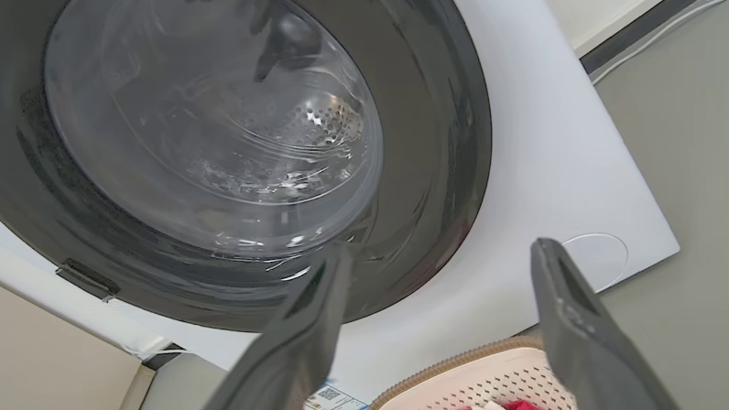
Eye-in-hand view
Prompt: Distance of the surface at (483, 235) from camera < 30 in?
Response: Yes

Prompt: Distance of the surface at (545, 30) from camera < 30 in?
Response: Yes

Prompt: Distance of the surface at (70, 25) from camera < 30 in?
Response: Yes

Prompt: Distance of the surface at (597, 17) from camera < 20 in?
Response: No

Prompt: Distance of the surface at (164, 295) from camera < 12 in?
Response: No

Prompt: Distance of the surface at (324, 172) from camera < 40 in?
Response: Yes

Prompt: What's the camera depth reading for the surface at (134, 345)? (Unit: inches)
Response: Approximately 48.2 in

